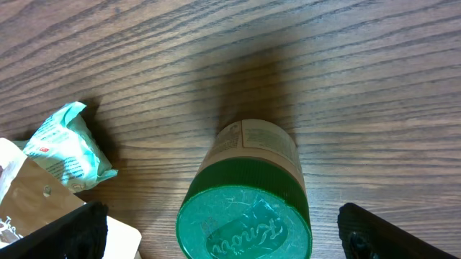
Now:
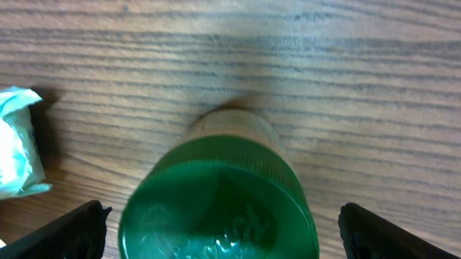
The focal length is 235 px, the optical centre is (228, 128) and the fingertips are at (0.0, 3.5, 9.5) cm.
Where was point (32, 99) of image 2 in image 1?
[80, 108]
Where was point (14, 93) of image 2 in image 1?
[67, 107]
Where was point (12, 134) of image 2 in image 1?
[77, 136]
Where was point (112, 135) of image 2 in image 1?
[147, 119]
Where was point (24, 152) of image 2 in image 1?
[89, 148]
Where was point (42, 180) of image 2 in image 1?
[111, 168]
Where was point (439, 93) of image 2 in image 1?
out of view
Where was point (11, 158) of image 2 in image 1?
[83, 155]
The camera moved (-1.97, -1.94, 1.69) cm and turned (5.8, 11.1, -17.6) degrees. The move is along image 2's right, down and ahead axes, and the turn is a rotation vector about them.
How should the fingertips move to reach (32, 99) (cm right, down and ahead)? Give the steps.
In image 1: (80, 108)
Lens distortion: small
With the camera's turn undone = (80, 108) rotated by (-5.8, -11.1, 17.6) degrees = (22, 73)
Disparity in y = 73 - 99 = -26 px
Pixels from centre = 73 - 128 = -55 px
Depth = (focal length * move down - pixels from centre * move ahead) / disparity = (235 * (-1.94) - (-55) * 1.69) / (-26) = (-455.9 - (-92.95)) / (-26) = -362.95 / (-26) = 14.0 cm
Right of the camera ≈ -11.9 cm
Down from the camera ≈ -1.7 cm
Offset = (right, down, depth) - fingertips = (-11.9, -1.7, 14.0) - (0.0, 3.5, 9.5) = (-11.9, -5.2, 4.5) cm
Would closing now pinch that exact spot? no
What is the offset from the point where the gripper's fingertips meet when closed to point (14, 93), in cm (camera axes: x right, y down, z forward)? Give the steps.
In image 1: (67, 107)
Lens distortion: small
With the camera's turn undone = (67, 107) rotated by (-5.8, -11.1, 17.6) degrees = (6, 66)
Disparity in y = 66 - 93 = -27 px
Pixels from centre = 66 - 128 = -62 px
Depth = (focal length * move down - pixels from centre * move ahead) / disparity = (235 * (-1.94) - (-62) * 1.69) / (-27) = (-455.9 - (-104.78)) / (-27) = -351.12 / (-27) = 13.0 cm
Right of the camera ≈ -12.0 cm
Down from the camera ≈ -1.9 cm
Offset = (right, down, depth) - fingertips = (-12.0, -1.9, 13.0) - (0.0, 3.5, 9.5) = (-12.0, -5.4, 3.5) cm
Would closing now pinch that exact spot? no
